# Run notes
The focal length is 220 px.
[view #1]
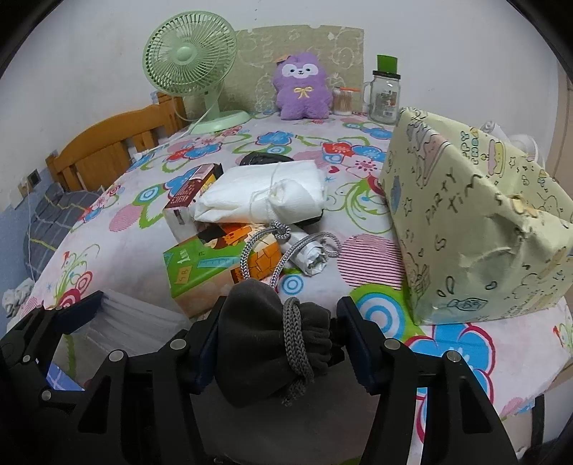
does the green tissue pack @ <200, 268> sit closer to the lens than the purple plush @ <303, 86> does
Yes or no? yes
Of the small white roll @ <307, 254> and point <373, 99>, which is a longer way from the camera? point <373, 99>
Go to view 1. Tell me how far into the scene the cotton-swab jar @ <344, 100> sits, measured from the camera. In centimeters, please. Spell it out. forty-seven centimetres
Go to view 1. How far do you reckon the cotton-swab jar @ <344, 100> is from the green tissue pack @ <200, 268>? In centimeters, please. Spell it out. fifty-six centimetres
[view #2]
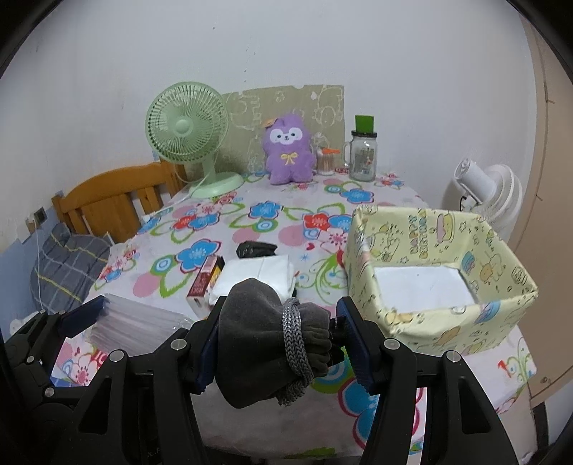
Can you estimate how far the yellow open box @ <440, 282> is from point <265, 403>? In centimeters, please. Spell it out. twenty-six centimetres
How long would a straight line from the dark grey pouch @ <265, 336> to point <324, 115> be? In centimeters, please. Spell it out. sixty-nine centimetres
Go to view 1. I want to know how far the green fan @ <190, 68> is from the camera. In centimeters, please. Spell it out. thirty-one centimetres
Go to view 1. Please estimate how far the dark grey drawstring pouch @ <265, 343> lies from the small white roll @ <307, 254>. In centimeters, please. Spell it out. seven centimetres
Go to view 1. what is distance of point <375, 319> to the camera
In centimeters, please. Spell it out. thirteen centimetres
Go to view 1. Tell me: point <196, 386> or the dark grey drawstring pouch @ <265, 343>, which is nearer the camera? point <196, 386>
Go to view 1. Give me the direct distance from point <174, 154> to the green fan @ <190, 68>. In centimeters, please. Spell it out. twenty centimetres
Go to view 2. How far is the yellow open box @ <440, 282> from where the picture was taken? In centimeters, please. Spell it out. twenty-five centimetres
